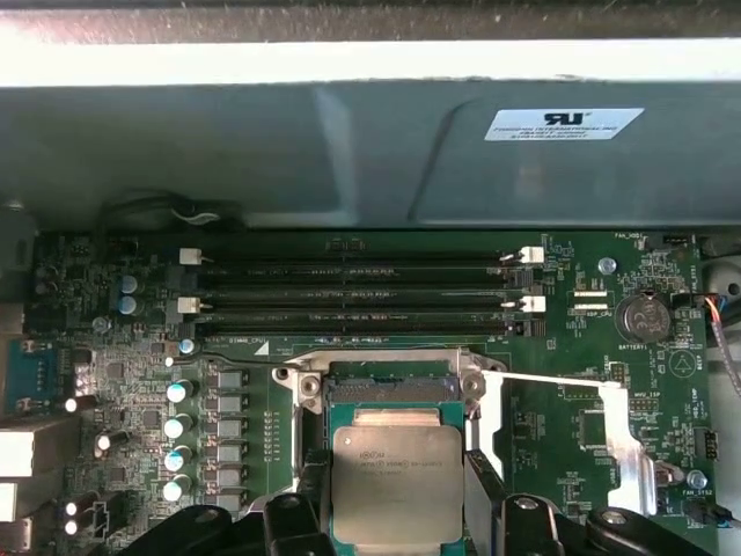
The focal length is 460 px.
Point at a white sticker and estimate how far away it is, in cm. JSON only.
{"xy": [564, 123], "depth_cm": 10.0}
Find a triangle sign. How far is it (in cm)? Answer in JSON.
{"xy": [683, 363], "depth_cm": 20.4}
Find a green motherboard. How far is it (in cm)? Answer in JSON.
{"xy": [556, 405], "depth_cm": 20.2}
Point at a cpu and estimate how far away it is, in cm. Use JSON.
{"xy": [396, 469], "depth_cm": 14.5}
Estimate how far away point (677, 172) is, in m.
0.13
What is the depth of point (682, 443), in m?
0.20
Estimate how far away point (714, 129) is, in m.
0.10
